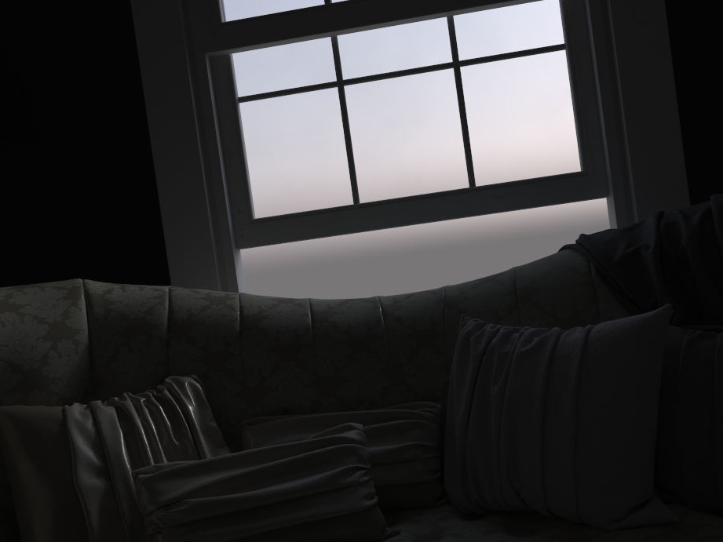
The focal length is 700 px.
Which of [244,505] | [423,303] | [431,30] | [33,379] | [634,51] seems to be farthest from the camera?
[431,30]

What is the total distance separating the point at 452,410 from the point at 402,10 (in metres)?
1.46

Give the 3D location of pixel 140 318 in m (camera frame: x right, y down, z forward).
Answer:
(-0.63, 0.13, 1.98)

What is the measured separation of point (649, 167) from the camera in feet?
7.75

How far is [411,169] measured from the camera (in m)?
2.56

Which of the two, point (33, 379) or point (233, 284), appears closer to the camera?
point (33, 379)

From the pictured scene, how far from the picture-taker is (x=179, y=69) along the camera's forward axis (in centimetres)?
253

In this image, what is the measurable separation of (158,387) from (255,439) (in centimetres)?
29

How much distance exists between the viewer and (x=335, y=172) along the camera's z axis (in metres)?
2.59

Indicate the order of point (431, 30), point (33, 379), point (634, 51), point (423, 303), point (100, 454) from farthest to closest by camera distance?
point (431, 30) → point (634, 51) → point (423, 303) → point (33, 379) → point (100, 454)

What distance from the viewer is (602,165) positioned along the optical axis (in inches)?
96.7

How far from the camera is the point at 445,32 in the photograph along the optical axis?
8.30ft

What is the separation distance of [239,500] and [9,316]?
84 cm

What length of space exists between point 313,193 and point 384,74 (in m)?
0.51

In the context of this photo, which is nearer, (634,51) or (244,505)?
(244,505)

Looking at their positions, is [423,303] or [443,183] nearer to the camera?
[423,303]

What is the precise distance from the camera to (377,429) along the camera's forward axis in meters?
1.75

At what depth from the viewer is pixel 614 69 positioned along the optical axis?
241 cm

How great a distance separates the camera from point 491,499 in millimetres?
1561

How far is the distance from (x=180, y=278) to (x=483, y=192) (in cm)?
114

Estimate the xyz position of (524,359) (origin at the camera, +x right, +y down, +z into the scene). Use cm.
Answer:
(38, 20, 160)

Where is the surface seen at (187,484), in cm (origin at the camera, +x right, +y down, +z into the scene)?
(-38, 46, 150)

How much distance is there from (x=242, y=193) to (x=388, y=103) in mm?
632
